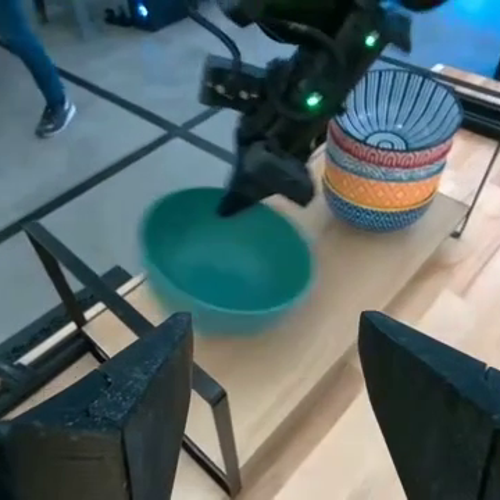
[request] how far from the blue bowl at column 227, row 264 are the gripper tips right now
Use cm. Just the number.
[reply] 30.7
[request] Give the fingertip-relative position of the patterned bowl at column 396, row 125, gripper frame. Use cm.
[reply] right by 15.8, up by 2.2, forward by 39.6
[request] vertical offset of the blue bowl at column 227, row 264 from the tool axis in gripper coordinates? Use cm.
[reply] down by 9.5
